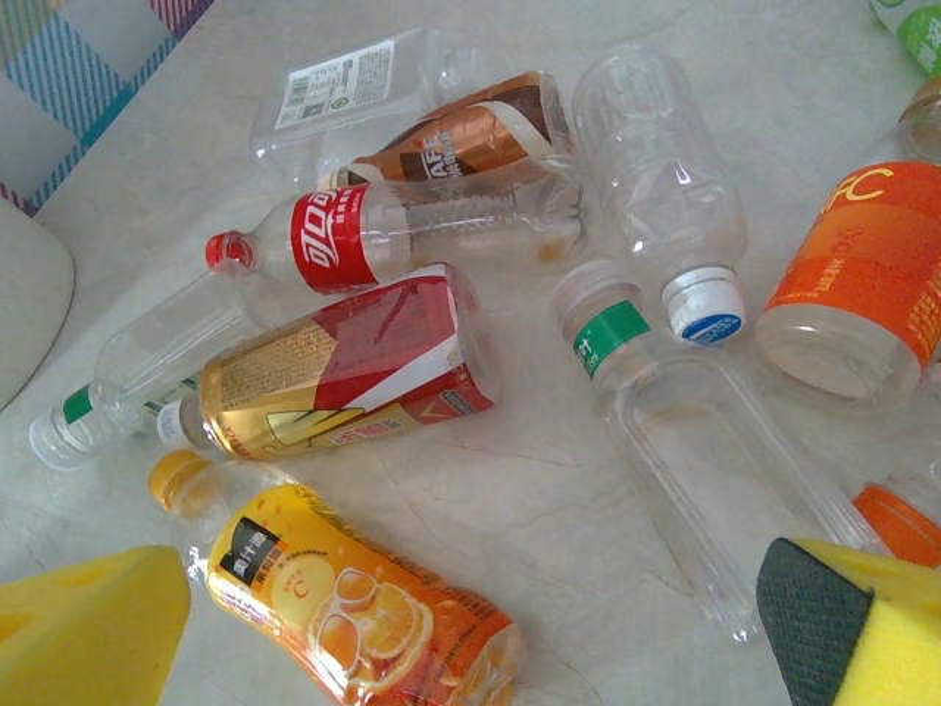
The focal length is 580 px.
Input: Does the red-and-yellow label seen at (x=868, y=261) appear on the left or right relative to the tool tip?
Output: Right
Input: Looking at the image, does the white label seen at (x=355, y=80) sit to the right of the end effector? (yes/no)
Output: No
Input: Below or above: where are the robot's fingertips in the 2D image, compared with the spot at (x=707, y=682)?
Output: Above
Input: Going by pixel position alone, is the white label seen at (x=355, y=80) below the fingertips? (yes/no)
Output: No
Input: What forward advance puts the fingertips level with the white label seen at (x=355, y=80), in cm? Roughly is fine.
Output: 36 centimetres
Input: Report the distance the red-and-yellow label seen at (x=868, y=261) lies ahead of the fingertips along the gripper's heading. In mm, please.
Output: 134 millimetres
